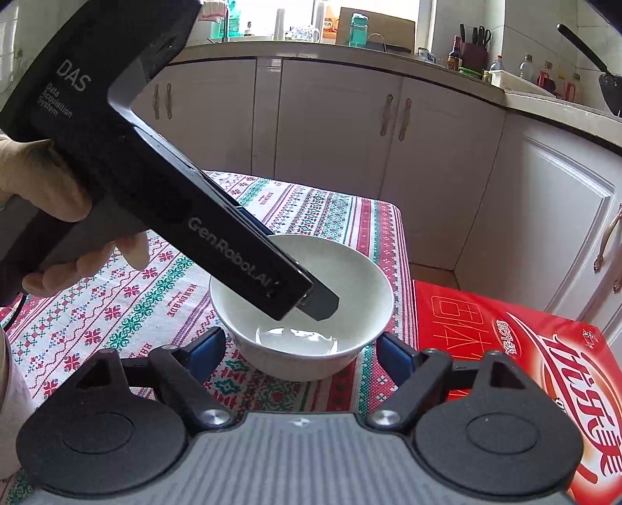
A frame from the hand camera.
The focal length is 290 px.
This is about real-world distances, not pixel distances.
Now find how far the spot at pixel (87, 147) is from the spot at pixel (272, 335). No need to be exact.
6 inches
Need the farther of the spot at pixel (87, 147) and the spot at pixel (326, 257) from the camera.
the spot at pixel (326, 257)
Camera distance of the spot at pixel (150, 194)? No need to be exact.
3 inches
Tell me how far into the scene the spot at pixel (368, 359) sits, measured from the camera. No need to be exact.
8 inches
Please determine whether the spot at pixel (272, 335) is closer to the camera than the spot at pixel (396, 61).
yes
